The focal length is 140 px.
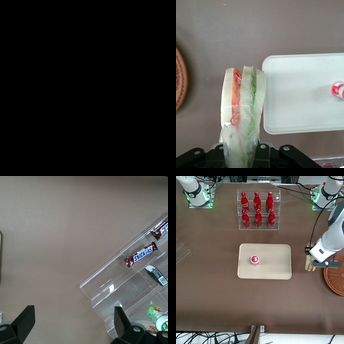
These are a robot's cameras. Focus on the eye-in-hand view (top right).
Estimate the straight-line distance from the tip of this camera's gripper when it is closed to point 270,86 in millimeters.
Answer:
285

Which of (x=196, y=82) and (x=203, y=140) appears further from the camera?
(x=203, y=140)

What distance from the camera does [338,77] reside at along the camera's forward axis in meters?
0.455

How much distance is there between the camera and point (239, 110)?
0.129 meters

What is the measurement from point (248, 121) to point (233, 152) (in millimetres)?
29

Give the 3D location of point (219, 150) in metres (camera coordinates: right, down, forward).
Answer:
(-0.033, 0.054, 0.108)

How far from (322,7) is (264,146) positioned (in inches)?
17.19

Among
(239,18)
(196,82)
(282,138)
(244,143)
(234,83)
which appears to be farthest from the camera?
(282,138)

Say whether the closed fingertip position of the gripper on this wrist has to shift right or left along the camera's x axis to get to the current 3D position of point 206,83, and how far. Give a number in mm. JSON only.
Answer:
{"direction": "left", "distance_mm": 147}

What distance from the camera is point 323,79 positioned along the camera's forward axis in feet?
1.479

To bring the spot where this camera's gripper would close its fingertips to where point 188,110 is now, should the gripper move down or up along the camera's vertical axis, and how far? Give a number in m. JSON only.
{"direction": "down", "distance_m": 0.031}

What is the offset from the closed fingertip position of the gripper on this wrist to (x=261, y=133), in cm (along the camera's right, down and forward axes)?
(2.6, 11.8, 31.0)

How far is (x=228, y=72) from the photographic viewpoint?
0.170 m

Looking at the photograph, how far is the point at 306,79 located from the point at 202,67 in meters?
0.328

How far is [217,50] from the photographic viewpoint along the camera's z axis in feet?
1.311

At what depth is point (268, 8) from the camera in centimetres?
39.0

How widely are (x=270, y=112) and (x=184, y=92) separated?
0.884 feet

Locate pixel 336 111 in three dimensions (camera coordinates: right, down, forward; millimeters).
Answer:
(263, 94, 482)

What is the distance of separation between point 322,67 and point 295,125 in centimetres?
21.4

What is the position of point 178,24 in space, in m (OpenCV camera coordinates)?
(-0.232, -0.169, 0.373)

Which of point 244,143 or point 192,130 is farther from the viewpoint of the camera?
point 192,130

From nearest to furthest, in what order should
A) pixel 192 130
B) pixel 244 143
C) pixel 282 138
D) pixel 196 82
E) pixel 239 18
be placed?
pixel 244 143 → pixel 239 18 → pixel 196 82 → pixel 192 130 → pixel 282 138

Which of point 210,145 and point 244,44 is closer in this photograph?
point 244,44

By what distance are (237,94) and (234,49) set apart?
0.952 feet

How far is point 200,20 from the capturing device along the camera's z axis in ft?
1.237

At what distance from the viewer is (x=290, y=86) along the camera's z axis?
445mm

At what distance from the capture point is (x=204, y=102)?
16.89 inches
